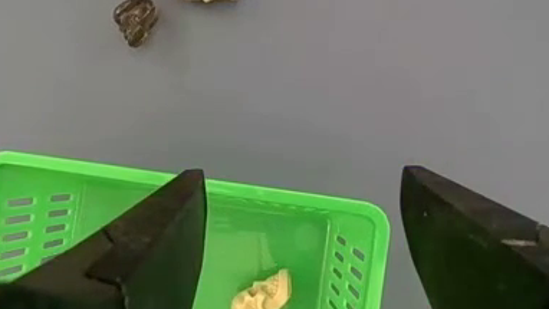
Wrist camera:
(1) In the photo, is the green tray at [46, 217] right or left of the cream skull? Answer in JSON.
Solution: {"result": "left"}
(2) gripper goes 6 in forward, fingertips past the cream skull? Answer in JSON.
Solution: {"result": true}
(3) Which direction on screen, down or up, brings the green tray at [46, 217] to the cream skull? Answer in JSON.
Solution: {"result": "down"}
